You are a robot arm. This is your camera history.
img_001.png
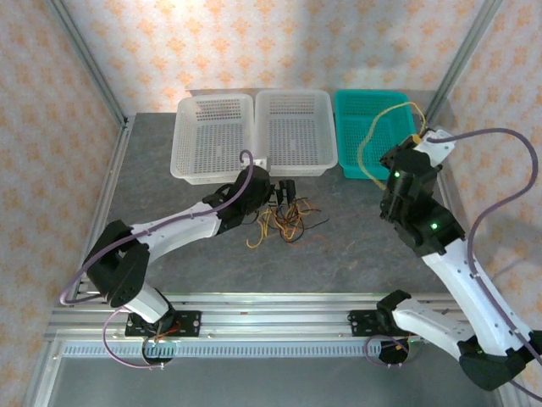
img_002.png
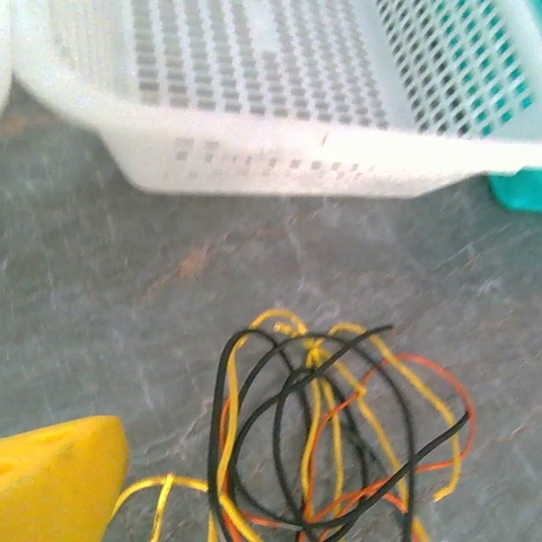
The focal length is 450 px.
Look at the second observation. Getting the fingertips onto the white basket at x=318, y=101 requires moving 1.7 cm left, 4.4 cm up and 25.6 cm forward.
